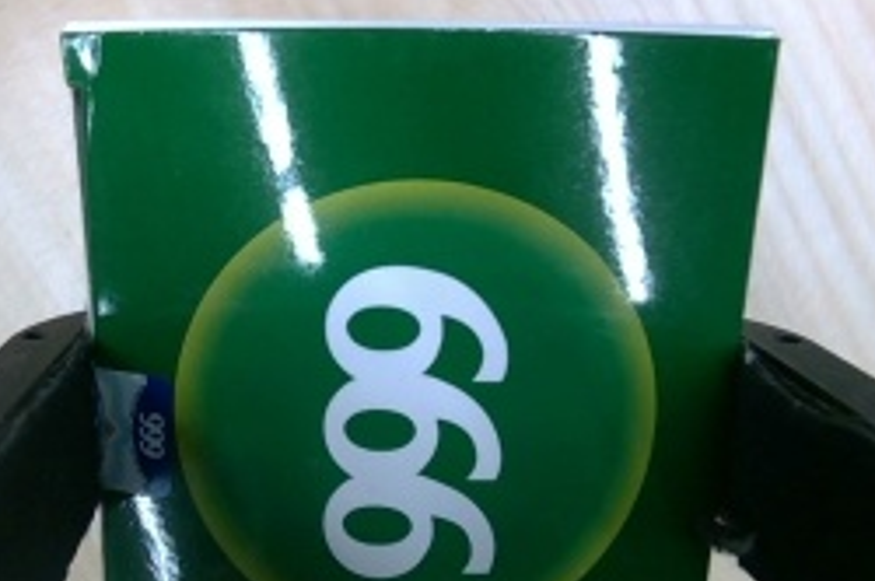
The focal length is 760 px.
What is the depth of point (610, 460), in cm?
8.5
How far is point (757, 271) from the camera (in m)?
0.183
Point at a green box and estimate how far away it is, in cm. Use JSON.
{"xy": [418, 218], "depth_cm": 8.1}
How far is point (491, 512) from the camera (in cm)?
8.6
